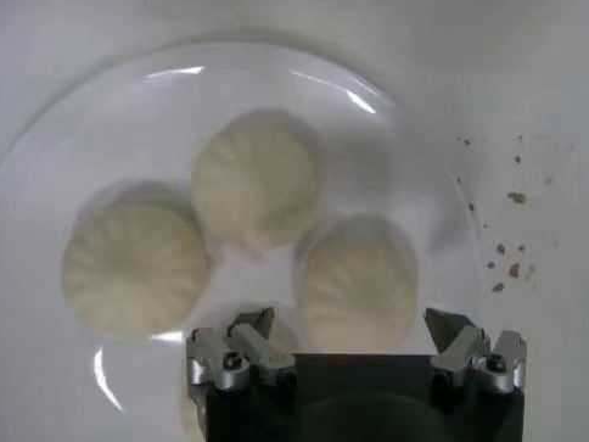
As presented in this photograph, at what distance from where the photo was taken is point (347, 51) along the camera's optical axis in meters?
0.28

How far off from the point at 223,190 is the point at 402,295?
138 mm

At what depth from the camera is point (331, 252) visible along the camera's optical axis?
0.27 metres

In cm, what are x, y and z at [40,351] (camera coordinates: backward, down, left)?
(-25.5, 7.9, 15.2)

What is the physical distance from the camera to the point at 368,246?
0.873 ft

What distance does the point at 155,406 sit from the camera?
0.867ft

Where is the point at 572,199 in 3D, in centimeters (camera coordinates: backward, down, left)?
(-29.1, -1.7, -21.8)

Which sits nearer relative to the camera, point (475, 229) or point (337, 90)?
point (337, 90)

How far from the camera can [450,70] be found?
286mm

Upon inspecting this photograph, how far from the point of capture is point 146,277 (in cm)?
24.0

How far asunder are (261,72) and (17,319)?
0.684ft

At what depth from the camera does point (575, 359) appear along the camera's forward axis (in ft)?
0.95

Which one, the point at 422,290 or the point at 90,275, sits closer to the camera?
the point at 90,275

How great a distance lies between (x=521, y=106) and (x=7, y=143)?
0.35 m

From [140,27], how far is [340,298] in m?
0.22

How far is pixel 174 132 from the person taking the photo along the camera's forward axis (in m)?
0.26

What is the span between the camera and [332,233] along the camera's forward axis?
273 mm

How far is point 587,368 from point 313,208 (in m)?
0.25

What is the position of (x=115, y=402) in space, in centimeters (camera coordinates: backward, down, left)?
(-26.2, 11.5, 11.3)

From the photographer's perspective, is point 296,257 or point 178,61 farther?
point 296,257

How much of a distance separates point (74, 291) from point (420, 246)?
218 mm
